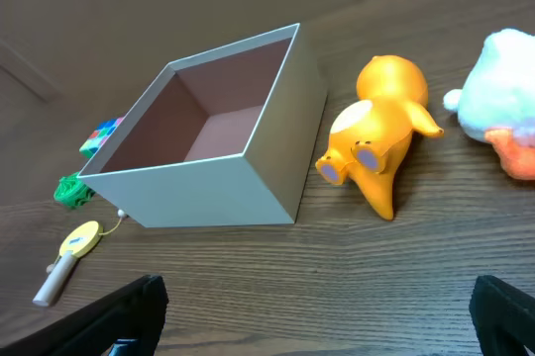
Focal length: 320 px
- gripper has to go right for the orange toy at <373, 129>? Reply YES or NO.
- YES
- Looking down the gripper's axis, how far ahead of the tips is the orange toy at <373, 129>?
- 14.8 cm
